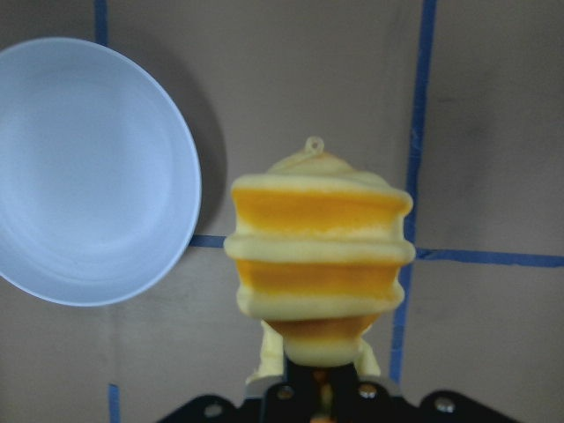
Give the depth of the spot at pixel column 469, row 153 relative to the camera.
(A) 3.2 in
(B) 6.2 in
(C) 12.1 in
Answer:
(C) 12.1 in
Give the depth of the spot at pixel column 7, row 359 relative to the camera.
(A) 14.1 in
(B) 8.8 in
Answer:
(A) 14.1 in
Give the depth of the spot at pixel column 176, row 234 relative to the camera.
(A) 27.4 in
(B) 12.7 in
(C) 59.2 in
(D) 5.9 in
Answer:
(B) 12.7 in
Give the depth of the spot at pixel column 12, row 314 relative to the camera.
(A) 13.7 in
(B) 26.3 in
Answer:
(A) 13.7 in
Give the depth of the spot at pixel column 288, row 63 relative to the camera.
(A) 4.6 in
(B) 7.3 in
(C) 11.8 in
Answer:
(C) 11.8 in
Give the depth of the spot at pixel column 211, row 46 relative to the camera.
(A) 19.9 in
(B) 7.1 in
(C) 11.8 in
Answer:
(C) 11.8 in
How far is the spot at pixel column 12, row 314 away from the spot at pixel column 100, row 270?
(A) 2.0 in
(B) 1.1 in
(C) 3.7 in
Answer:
(C) 3.7 in
